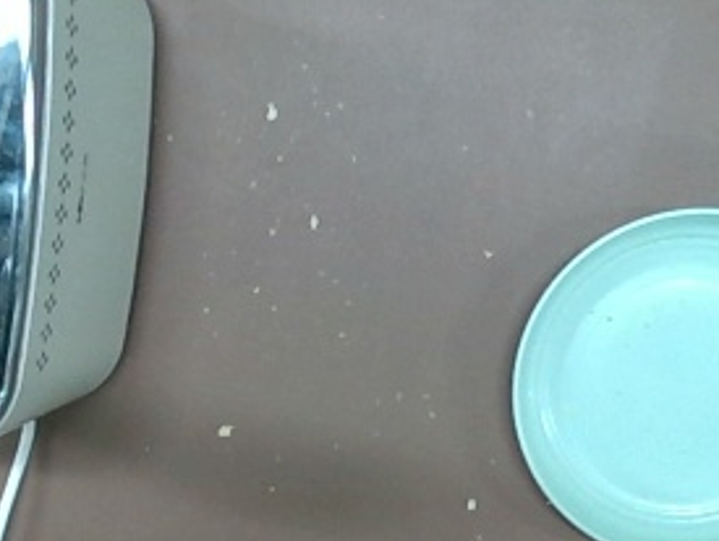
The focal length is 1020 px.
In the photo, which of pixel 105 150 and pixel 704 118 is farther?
pixel 704 118

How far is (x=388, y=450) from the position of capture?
0.58m

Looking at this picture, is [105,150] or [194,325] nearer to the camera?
[105,150]

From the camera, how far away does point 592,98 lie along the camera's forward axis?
57.2cm

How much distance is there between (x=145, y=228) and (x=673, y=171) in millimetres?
298

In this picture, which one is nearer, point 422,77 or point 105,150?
point 105,150

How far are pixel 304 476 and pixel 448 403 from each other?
95 mm

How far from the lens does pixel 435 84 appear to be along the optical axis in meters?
0.58

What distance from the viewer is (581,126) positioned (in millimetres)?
573

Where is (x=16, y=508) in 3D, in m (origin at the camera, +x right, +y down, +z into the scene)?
(-0.208, 0.144, 0.599)

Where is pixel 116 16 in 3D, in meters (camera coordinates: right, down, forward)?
(-0.117, -0.120, 0.503)

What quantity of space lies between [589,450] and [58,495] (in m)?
0.32

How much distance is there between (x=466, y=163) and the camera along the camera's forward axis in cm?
57.7

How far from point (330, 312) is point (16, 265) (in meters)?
0.21

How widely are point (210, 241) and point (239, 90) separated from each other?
86 mm

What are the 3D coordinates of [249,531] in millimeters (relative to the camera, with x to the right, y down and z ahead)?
(-66, 156, 591)

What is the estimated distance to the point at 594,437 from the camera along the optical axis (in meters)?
0.57

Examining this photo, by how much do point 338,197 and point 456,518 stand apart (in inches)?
7.80

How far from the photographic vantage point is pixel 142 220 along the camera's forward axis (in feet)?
1.93

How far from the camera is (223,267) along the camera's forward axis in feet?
1.92

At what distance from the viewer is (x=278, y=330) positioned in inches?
23.08
